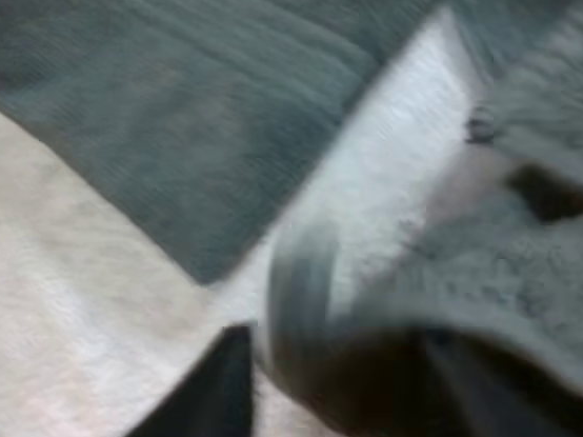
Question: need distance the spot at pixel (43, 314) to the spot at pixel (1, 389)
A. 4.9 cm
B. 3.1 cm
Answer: B

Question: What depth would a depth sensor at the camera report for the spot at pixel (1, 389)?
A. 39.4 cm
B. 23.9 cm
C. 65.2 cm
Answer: B

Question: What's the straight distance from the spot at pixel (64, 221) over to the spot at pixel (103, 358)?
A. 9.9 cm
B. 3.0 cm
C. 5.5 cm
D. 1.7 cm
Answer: C

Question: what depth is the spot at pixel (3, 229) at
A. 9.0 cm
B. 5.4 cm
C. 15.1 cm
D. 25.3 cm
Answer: D

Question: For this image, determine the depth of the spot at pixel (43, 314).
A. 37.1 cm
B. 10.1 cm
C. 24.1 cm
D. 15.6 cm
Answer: C

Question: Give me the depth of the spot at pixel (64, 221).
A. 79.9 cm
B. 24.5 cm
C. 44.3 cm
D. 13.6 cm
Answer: B

